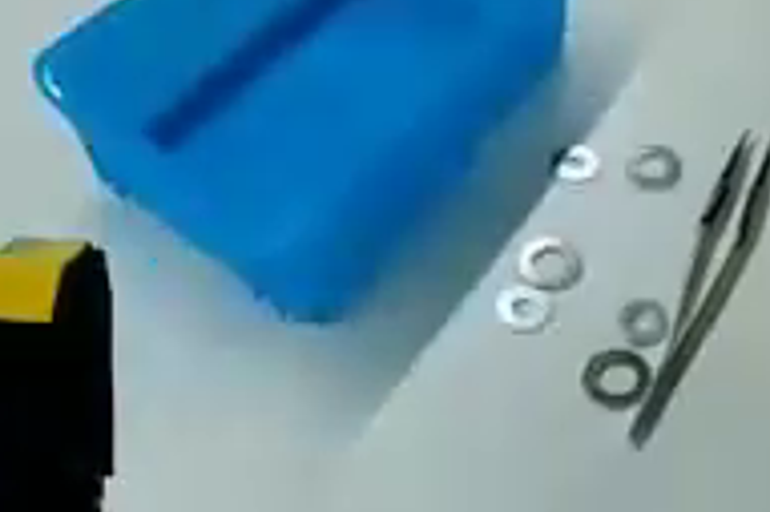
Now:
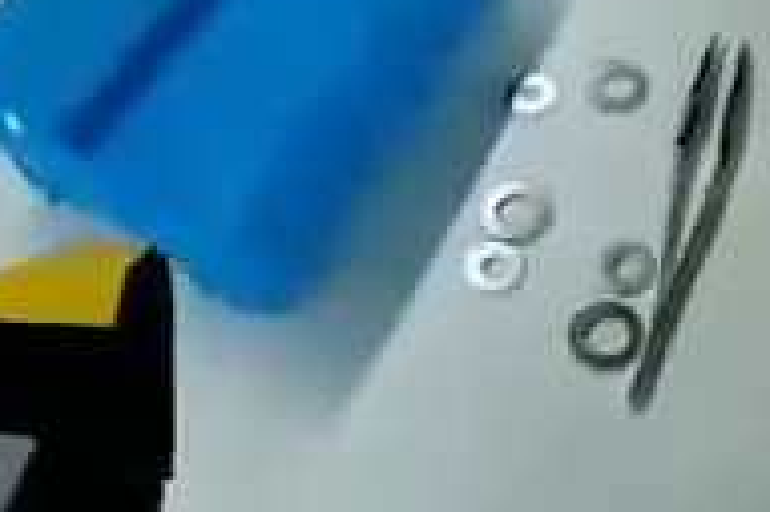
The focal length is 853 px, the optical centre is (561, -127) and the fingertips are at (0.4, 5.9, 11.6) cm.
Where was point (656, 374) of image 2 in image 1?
[658, 415]
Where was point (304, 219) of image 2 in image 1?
[356, 245]
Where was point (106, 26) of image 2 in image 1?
[192, 49]
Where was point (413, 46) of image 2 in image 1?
[472, 108]
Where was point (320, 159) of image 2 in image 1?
[377, 195]
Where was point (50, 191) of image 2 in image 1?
[118, 186]
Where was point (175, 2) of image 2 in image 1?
[257, 37]
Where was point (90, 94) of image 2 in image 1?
[171, 106]
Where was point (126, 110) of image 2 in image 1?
[202, 125]
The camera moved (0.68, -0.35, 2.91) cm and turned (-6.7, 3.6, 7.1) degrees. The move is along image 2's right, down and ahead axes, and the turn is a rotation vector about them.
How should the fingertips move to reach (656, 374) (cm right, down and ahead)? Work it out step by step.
In image 1: (658, 415)
Lens distortion: too large to triangulate
Depth by eye ~ 18.1 cm
Right of the camera ~ 2.3 cm
Down from the camera ~ 12.2 cm
Offset = (right, down, depth) - fingertips = (2.3, 12.2, 18.1) - (0.4, 5.9, 11.6) = (1.9, 6.3, 6.5) cm
Between the fingers? no
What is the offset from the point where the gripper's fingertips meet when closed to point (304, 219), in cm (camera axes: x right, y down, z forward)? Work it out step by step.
In image 1: (356, 245)
Lens distortion: significant, but it mostly cancels in the depth
Corrected for the turn = (356, 245) rotated by (6.7, -3.6, -7.1) degrees = (349, 161)
Parallax in y = 161 - 219 = -58 px
Pixels from centre = 161 - (-127) = 288 px
Depth = (focal length * move down - pixels from centre * move ahead) / parallax = (853 * (-0.35) - 288 * 2.91) / (-58) = (-298.55 - 838.08) / (-58) = -1136.63 / (-58) = 19.6 cm
Right of the camera ~ -6.5 cm
Down from the camera ~ 8.8 cm
Offset = (right, down, depth) - fingertips = (-6.5, 8.8, 19.6) - (0.4, 5.9, 11.6) = (-6.9, 2.9, 8.0) cm
Between the fingers? no
